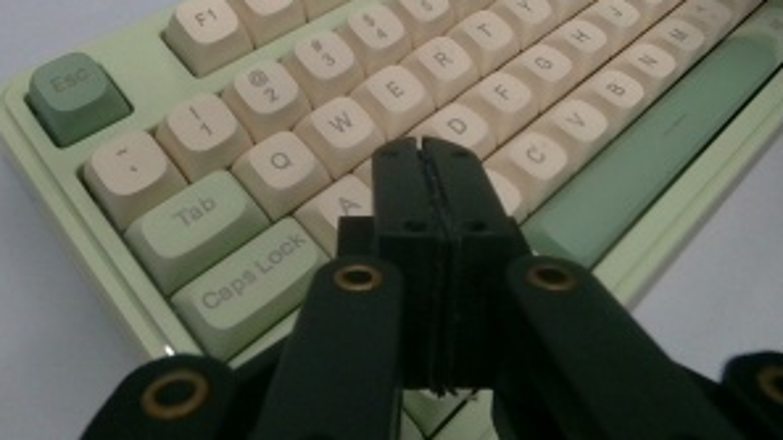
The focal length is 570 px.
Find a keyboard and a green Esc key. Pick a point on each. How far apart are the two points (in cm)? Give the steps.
Keyboard: at (554, 19), depth ≈ 18.2 cm
Green Esc key: at (77, 101), depth ≈ 13.4 cm
Offset across the image ≈ 13.2 cm
Depth offset = 18.2 - 13.4 = 4.8 cm
Straight-line distance = √(offset across the image² + depth offset²) = √(13.2² + 4.8²) = 14.0 cm
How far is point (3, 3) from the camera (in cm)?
20.3
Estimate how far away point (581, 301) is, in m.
0.06
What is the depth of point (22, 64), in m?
0.19
